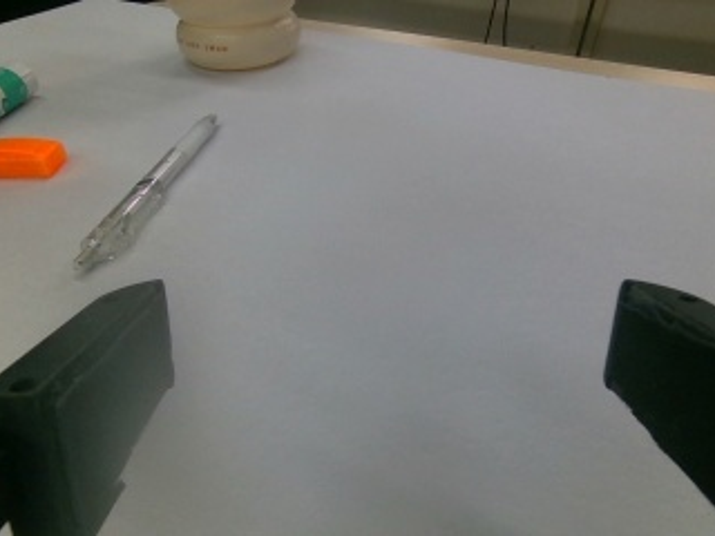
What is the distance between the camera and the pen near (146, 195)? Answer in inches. The depth is 9.3 in.
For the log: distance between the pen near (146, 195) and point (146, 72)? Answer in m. That's roughly 0.202 m.
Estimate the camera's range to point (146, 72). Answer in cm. Approximately 38.3 cm.
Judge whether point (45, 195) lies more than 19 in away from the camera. no
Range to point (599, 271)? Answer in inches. Its depth is about 8.0 in.
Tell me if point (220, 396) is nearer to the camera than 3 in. no
